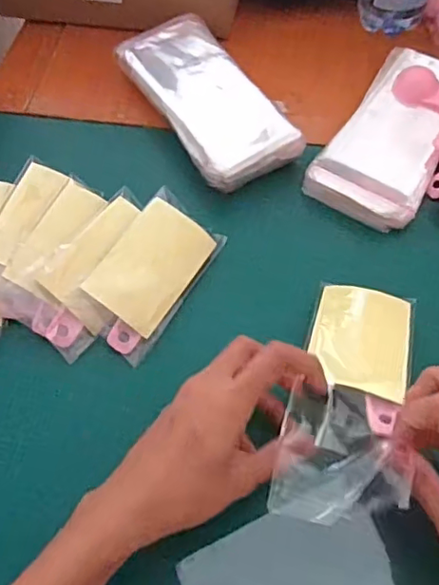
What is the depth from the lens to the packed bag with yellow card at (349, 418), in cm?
33.4
